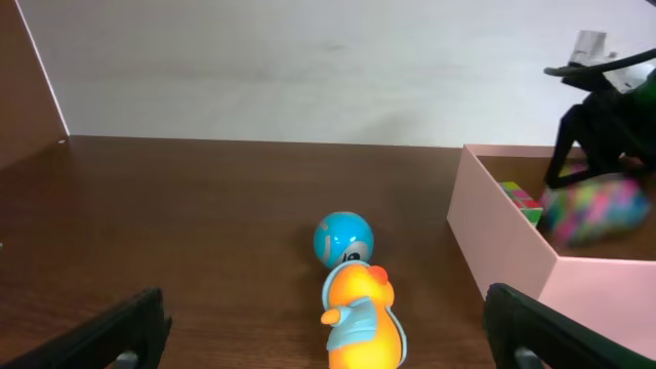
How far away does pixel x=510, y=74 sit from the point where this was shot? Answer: 553 mm.
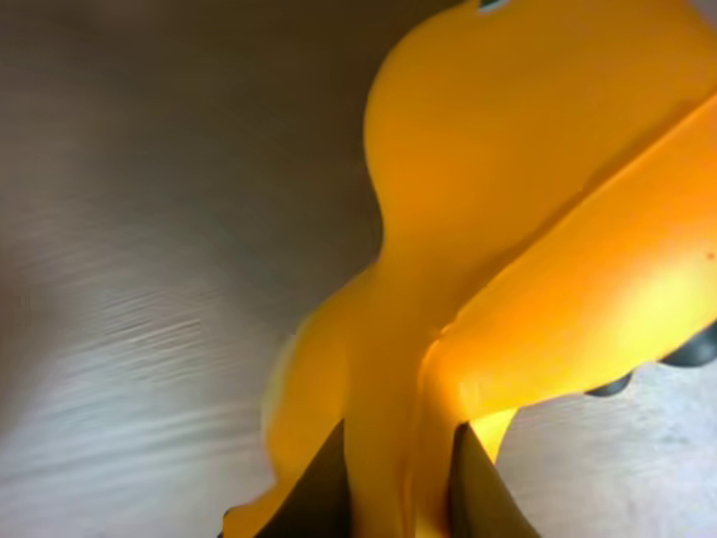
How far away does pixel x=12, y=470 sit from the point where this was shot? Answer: 215 mm.
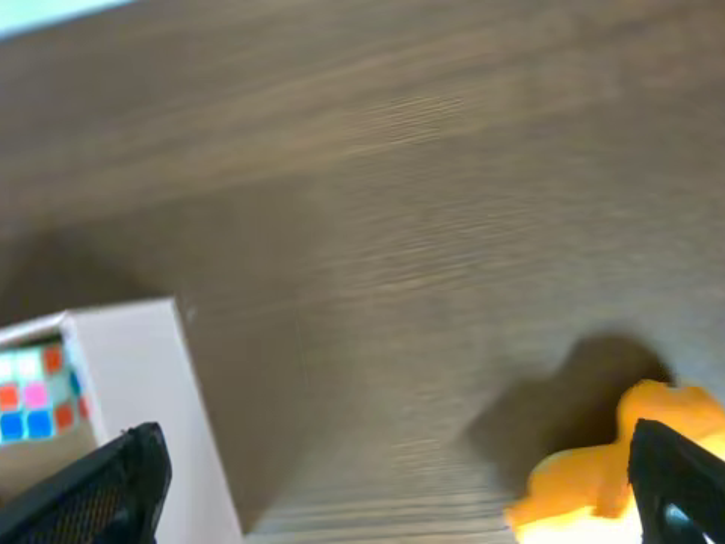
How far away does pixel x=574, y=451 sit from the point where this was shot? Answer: 303 mm.
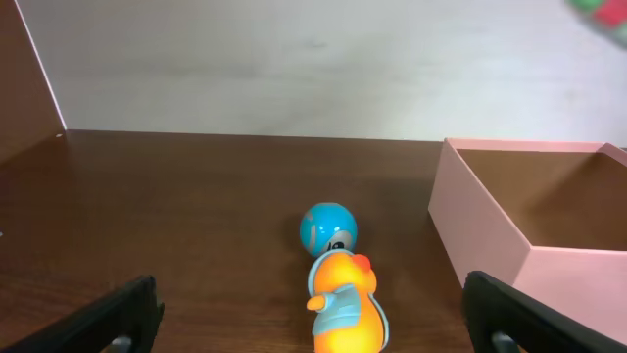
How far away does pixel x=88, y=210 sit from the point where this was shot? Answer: 419 mm.
